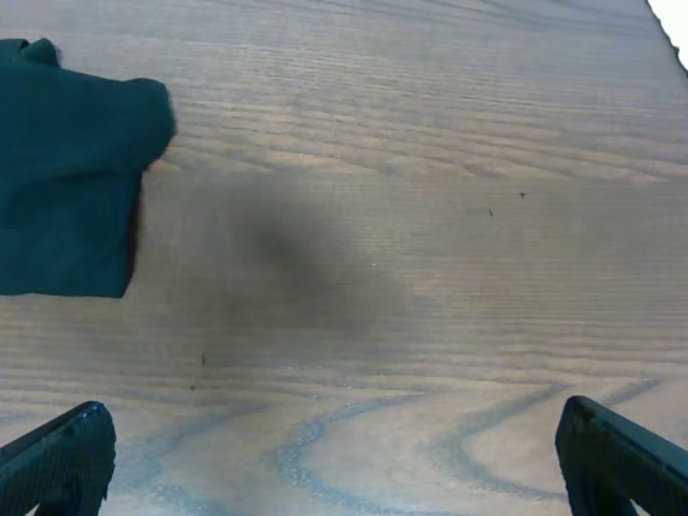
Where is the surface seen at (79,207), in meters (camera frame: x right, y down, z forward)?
(-0.172, -0.033, 0.295)

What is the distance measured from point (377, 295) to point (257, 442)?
131 millimetres

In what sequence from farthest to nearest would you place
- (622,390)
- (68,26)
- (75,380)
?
(68,26) > (622,390) > (75,380)

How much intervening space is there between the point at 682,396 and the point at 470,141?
26.2cm

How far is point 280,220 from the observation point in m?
0.36

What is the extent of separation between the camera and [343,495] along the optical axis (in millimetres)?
288

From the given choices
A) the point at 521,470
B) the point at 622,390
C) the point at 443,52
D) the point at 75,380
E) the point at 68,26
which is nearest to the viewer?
the point at 75,380

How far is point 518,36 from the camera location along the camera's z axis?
0.50 metres

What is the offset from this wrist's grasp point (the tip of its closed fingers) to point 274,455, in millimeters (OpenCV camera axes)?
(-39, 90, 195)

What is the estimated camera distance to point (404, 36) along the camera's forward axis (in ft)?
1.53

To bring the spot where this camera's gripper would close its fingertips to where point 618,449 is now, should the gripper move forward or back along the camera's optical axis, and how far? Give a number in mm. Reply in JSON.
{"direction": "back", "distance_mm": 18}

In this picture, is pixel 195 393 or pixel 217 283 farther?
pixel 217 283

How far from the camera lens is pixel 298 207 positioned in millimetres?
366

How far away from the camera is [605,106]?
474 mm

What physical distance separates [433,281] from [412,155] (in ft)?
0.38

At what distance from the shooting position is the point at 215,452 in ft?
0.94

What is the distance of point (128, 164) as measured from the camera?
323 mm

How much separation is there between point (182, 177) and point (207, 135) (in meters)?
0.04

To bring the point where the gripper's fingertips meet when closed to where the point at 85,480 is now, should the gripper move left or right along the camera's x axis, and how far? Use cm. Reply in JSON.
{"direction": "left", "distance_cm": 4.3}

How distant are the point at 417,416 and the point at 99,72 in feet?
1.23

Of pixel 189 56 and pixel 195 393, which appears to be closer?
pixel 195 393

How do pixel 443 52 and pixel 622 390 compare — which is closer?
pixel 622 390

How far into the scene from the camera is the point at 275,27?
441 mm

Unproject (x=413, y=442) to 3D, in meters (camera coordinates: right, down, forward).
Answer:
(0.046, 0.122, 0.309)

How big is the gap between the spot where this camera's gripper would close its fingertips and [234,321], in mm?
236

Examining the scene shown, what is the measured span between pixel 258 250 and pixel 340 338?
89 mm

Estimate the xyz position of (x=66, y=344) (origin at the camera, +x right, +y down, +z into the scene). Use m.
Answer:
(-0.181, 0.056, 0.294)
